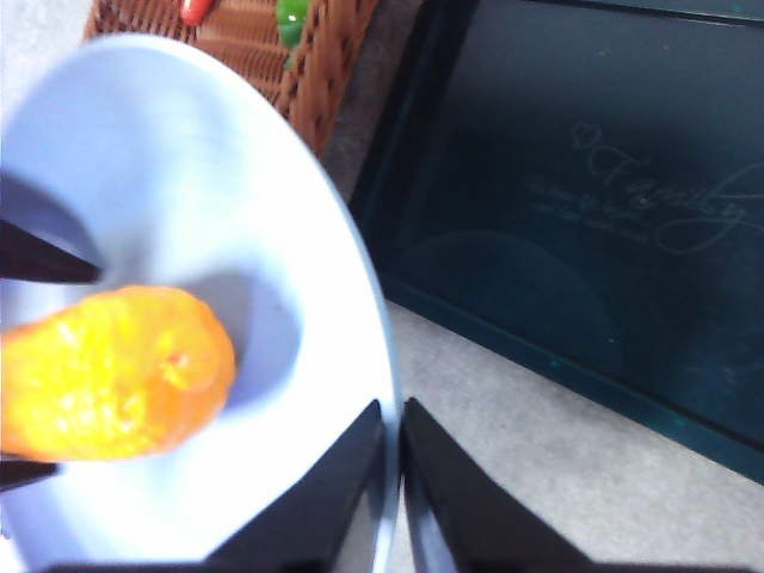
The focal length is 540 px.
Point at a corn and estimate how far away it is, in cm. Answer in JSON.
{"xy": [114, 376], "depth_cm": 13.6}
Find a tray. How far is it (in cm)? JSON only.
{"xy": [573, 215], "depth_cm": 22.8}
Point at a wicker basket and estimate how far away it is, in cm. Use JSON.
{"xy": [324, 61], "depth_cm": 25.1}
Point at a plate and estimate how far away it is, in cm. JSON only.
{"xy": [180, 179], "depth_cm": 15.9}
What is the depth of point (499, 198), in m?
0.246
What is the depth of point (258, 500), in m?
0.154
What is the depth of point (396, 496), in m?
0.106
